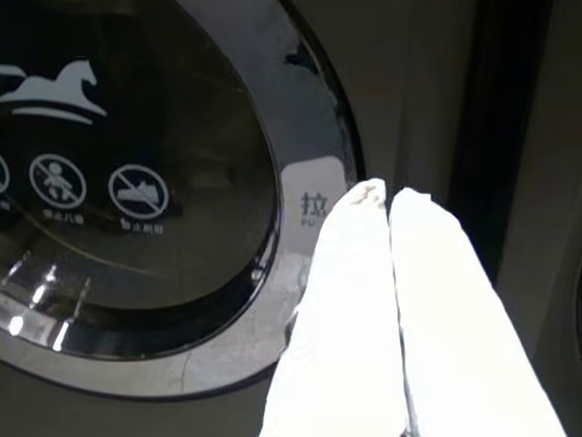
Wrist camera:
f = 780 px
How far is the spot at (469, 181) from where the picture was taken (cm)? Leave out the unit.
65.0

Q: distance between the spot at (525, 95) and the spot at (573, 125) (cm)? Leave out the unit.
4.4

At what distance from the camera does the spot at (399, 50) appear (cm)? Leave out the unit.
55.3

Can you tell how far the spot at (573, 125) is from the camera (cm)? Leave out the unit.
55.1

